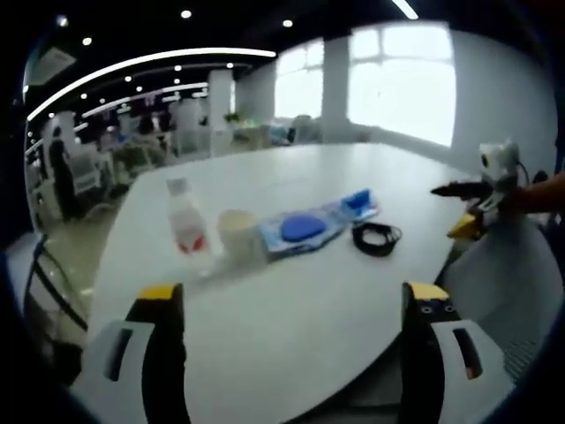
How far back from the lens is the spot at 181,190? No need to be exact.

Roughly 23 cm.

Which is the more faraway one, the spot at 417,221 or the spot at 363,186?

The spot at 363,186.

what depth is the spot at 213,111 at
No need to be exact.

Roughly 469 cm.

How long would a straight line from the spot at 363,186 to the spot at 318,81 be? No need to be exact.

Roughly 344 cm.

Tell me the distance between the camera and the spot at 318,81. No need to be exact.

Roughly 311 cm.

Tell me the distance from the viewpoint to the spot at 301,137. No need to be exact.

Roughly 247 cm.

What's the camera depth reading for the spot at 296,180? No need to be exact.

Roughly 71 cm.

